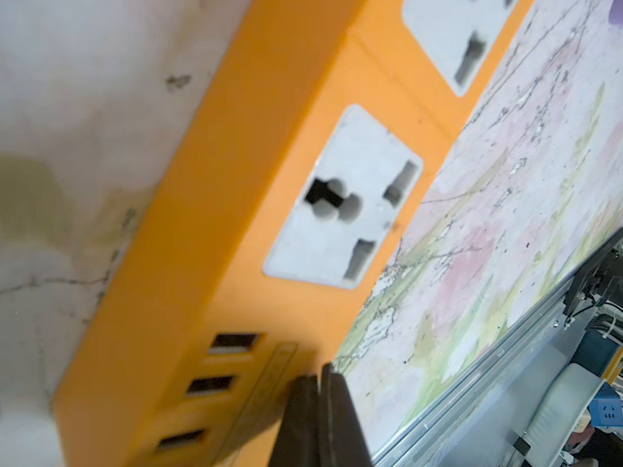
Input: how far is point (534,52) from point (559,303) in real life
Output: about 16.8 inches
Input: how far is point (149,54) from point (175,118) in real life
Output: about 0.5 inches
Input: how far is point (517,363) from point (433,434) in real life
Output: about 6.7 inches
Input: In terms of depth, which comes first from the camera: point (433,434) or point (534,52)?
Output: point (534,52)
